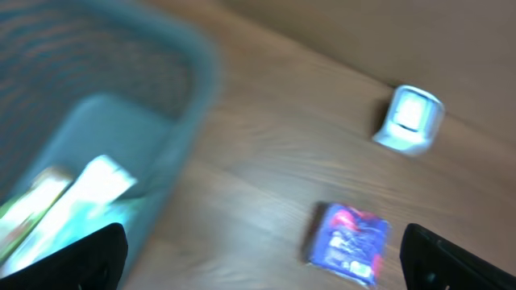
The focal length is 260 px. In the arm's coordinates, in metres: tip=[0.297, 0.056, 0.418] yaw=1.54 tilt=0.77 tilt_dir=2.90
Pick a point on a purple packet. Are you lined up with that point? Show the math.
Purple packet: at (350, 238)
Where the gripper would land if lowered vertically: (212, 227)
Gap right in the picture ≈ 0.250 m
Gap up in the picture ≈ -0.018 m
Picture right, in the arm's axes = (cos(yaw), sin(yaw)) = (cos(1.54), sin(1.54)) = (0.031, 1.000)
Picture up, in the arm's axes = (-sin(yaw), cos(yaw)) = (-1.000, 0.031)
Move = gap right * picture right + gap up * picture up = 0.250 * (0.031, 1.000) + (-0.018) * (-1.000, 0.031) = (0.026, 0.249) m
Goal = tip + move = (0.297, 0.056) + (0.026, 0.249) = (0.323, 0.305) m
Distance to move = sqrt(0.026^2 + 0.249^2) = 0.250 m
Lined up (within 0.02 m)? 0.250 >= 0.02, so no
